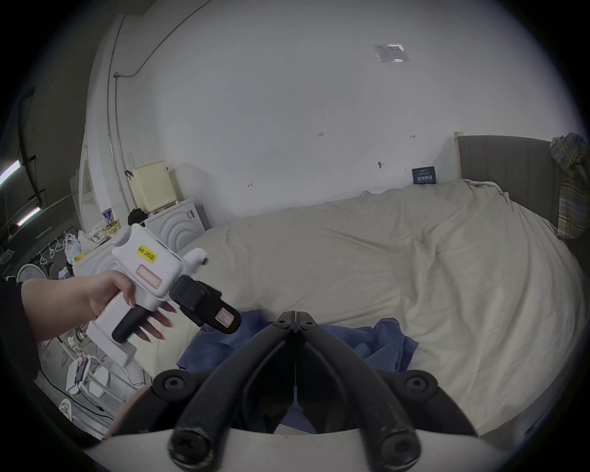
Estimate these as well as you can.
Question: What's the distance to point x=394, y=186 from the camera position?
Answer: approx. 3.4 ft

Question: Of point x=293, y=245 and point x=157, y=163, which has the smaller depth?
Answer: point x=293, y=245

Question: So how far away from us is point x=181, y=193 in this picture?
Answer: approx. 5.4 ft

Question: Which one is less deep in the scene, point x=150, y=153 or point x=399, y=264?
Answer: point x=399, y=264

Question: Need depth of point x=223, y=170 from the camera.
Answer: approx. 4.5 ft

